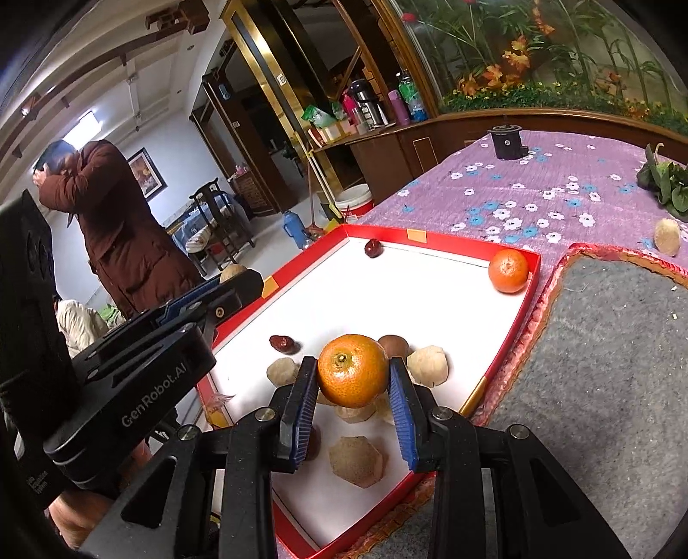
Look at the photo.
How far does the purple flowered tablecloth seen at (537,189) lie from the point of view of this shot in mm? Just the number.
285
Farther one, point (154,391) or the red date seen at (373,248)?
red date seen at (373,248)
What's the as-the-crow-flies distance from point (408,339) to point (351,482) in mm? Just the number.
115
